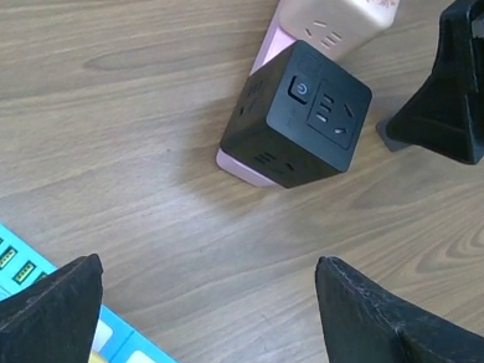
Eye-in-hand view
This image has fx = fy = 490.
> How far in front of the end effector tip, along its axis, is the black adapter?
~121 millimeters
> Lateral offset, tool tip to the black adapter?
right: 43 millimeters
